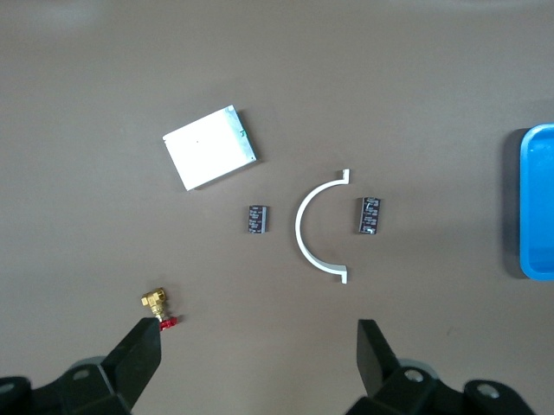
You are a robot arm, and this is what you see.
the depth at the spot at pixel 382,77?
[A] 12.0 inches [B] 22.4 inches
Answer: [B] 22.4 inches
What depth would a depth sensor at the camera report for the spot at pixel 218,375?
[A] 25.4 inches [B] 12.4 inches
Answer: [A] 25.4 inches
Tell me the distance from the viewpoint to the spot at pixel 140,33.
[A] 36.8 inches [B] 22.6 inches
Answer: [B] 22.6 inches
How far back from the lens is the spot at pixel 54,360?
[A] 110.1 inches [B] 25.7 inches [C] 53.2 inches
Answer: [B] 25.7 inches
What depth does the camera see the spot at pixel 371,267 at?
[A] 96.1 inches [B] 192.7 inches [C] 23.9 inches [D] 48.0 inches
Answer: [C] 23.9 inches
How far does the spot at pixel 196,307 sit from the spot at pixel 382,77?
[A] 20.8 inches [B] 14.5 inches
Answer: [A] 20.8 inches
